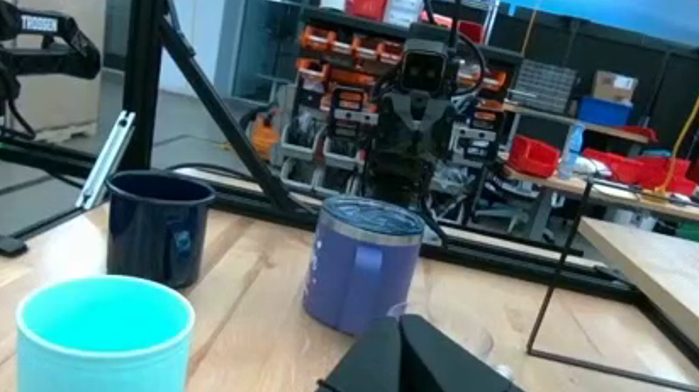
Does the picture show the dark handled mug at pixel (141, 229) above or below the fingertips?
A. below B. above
B
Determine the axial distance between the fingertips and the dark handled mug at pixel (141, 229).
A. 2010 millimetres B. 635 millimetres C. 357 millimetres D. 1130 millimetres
C
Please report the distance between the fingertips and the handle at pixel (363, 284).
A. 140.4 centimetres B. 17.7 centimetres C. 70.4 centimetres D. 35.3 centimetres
D
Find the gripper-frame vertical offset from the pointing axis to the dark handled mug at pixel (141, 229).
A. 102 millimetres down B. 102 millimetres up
A
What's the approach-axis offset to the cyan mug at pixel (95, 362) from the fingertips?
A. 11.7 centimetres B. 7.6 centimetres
A
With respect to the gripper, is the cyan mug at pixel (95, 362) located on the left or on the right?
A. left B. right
A
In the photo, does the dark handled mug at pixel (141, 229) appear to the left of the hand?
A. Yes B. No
A
